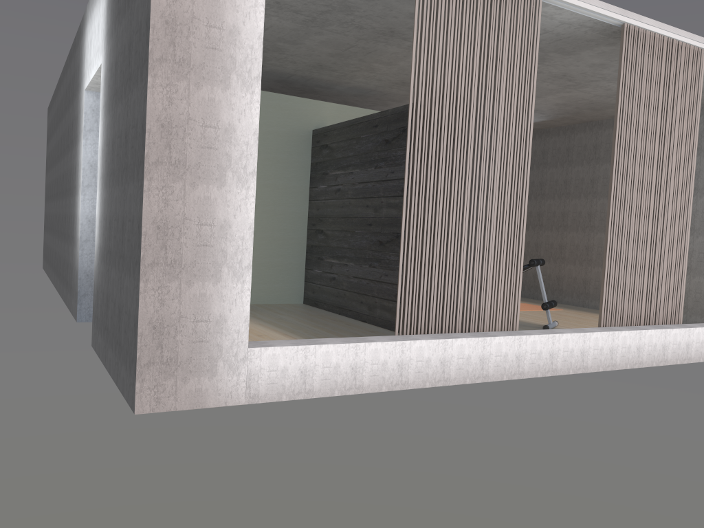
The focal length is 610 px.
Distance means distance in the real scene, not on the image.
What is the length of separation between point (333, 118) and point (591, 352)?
437 cm

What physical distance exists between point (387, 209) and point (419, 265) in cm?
196

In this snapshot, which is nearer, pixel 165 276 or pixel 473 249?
pixel 165 276

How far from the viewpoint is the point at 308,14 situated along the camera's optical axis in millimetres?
5246

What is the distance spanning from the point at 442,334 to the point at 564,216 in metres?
6.06

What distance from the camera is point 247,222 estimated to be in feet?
10.6

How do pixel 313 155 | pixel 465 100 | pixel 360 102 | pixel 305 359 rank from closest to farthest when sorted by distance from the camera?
1. pixel 305 359
2. pixel 465 100
3. pixel 313 155
4. pixel 360 102

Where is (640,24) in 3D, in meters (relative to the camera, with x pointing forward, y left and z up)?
(4.97, -2.35, 1.95)

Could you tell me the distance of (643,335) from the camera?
498 centimetres

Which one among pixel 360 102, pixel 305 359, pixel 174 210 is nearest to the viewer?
pixel 174 210

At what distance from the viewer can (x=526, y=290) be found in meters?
10.1

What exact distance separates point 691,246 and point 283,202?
5150mm

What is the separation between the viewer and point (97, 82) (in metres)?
5.14

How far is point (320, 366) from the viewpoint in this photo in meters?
3.53

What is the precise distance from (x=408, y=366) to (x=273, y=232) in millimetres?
3862

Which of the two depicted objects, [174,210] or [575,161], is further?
[575,161]

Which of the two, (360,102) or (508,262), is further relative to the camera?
(360,102)

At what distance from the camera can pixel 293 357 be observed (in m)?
3.44

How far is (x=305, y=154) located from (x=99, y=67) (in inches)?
125

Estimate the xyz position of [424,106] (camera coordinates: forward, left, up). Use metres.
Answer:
(4.04, -0.48, 1.04)

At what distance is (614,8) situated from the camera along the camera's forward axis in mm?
4796

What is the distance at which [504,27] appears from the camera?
14.1ft

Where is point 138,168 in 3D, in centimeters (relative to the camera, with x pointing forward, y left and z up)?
(310, 109, 49)
